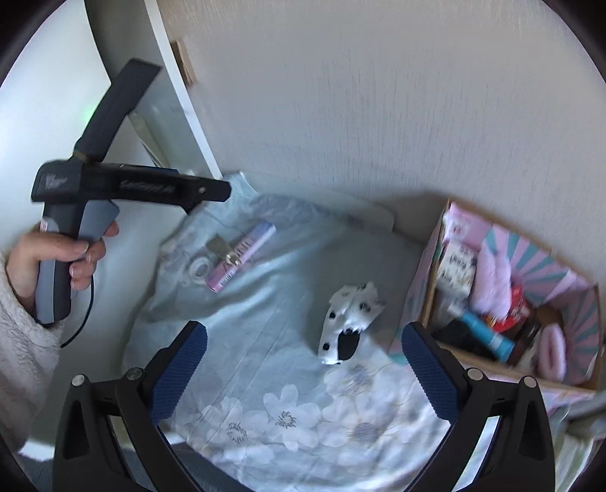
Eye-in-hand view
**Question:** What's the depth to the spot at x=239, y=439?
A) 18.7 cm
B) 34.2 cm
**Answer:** A

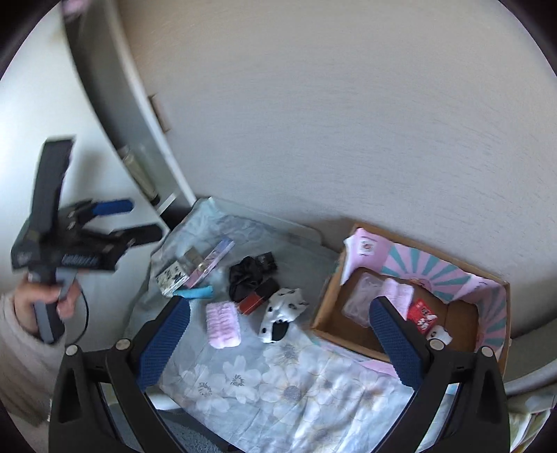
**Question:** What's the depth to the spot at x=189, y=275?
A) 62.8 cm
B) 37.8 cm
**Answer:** B

